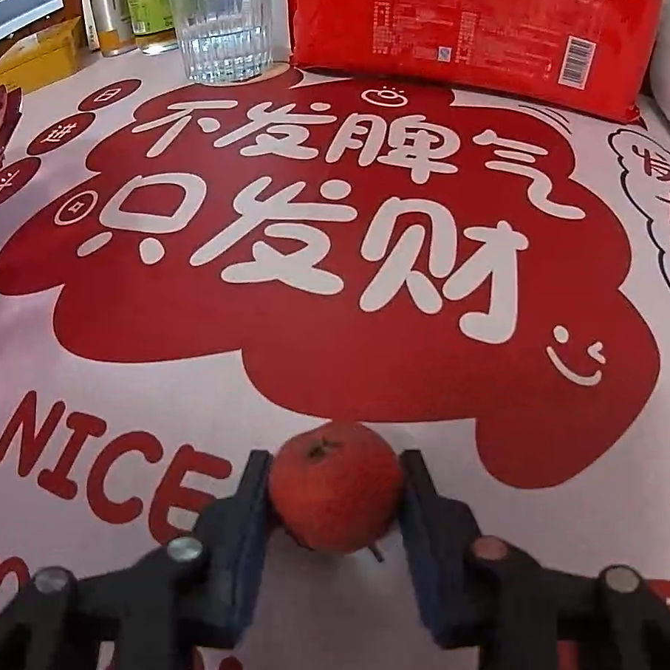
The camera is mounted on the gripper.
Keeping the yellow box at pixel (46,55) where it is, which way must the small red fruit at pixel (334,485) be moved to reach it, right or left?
Left
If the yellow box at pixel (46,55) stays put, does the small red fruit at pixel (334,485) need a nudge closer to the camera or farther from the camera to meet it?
Farther
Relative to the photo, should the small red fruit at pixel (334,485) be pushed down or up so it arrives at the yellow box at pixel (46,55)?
Up
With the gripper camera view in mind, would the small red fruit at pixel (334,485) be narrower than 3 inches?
Yes
